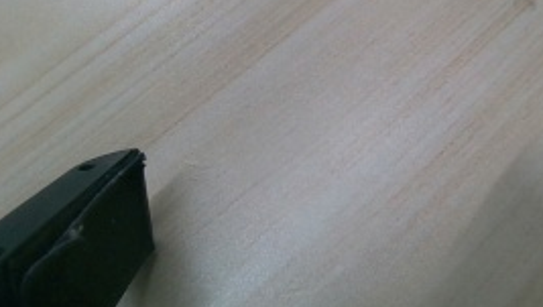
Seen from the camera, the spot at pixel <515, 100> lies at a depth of 11 cm.
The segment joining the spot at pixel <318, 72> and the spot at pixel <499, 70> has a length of 5 cm.
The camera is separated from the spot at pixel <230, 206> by 10 cm.
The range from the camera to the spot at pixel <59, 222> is 7 cm.
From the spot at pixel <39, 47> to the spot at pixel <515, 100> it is 13 cm.
